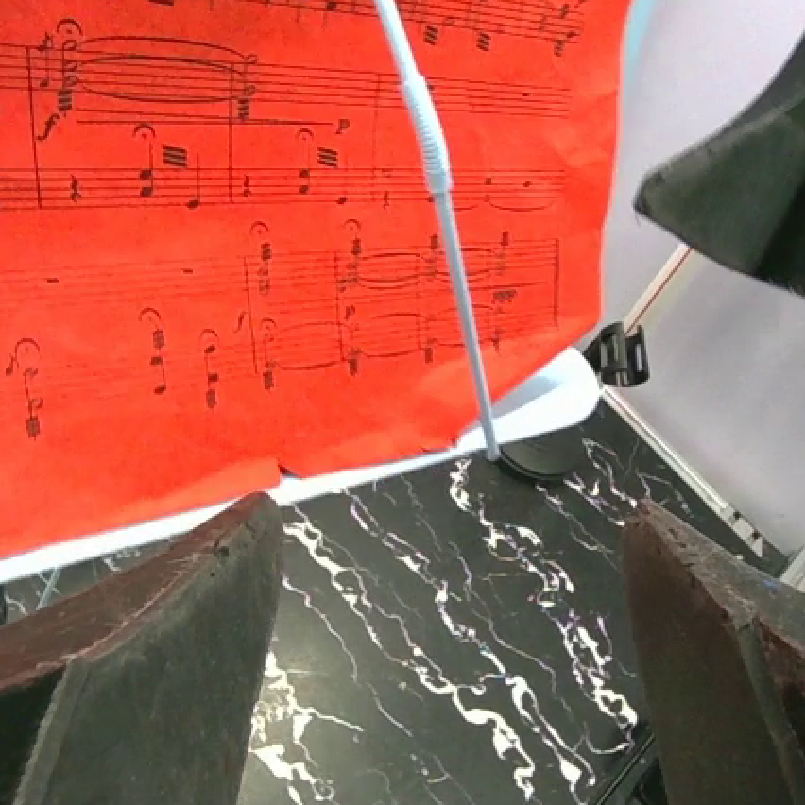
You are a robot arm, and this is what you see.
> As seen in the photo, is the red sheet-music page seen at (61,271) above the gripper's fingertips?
yes
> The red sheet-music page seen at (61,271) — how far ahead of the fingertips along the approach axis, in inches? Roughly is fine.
around 1 inch
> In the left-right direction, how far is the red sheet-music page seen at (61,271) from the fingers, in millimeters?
left by 67 millimeters
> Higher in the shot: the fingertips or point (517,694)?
the fingertips
